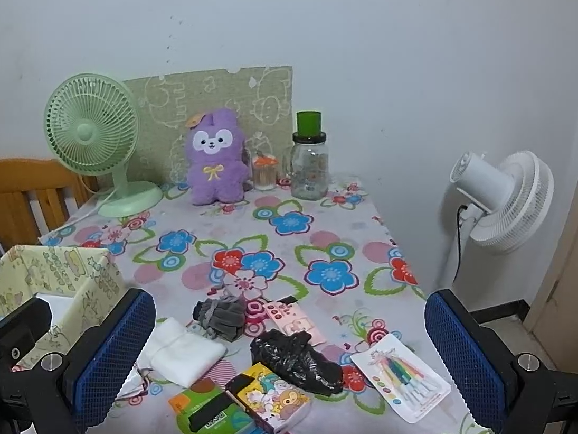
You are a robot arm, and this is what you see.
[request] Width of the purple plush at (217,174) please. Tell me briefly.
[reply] Around 125 mm across.
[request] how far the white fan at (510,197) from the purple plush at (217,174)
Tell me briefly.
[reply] approx 693 mm
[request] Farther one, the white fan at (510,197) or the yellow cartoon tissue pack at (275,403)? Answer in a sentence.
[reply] The white fan is the more distant one.
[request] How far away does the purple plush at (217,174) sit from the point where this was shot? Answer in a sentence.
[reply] The depth is 683 mm.
